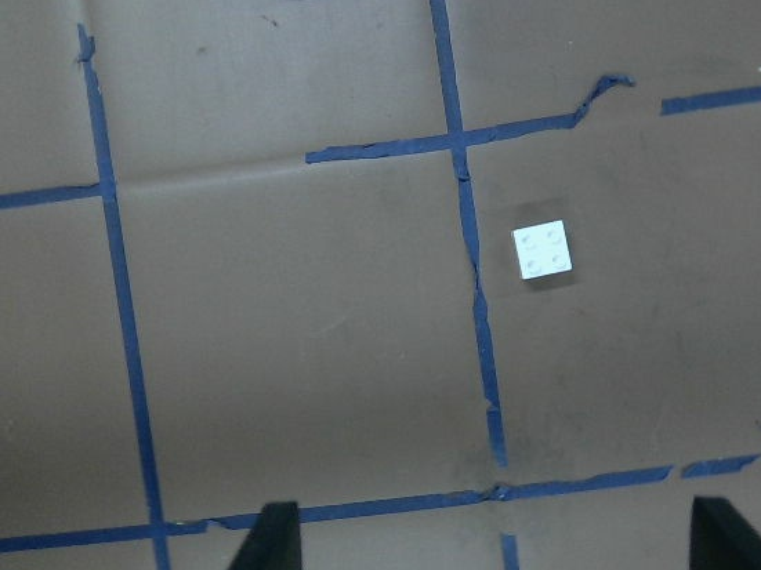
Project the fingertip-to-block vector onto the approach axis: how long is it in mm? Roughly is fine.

254

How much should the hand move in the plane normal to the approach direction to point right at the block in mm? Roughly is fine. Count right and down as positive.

(+52, -58)

